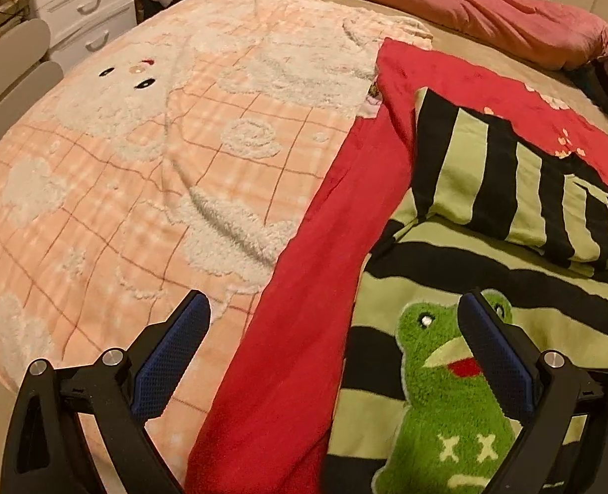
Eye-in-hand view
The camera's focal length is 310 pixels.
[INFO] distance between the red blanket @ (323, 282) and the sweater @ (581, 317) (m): 0.248
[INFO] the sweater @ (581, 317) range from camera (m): 0.194
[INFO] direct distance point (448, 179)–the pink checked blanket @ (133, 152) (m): 0.331
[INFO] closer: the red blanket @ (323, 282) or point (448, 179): red blanket @ (323, 282)
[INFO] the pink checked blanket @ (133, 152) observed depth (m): 0.295
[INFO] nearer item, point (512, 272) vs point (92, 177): point (512, 272)
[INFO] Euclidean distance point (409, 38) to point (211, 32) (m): 0.410
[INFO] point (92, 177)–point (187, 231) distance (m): 0.153
